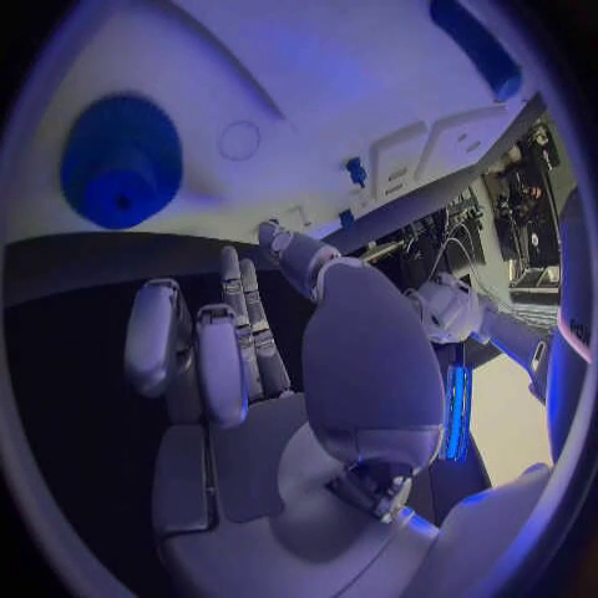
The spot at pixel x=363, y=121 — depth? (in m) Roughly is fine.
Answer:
approx. 0.08 metres
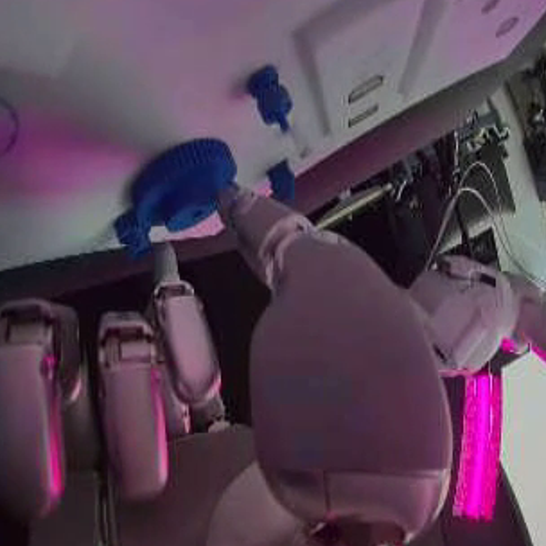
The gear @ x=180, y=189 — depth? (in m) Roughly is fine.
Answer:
approx. 0.11 metres
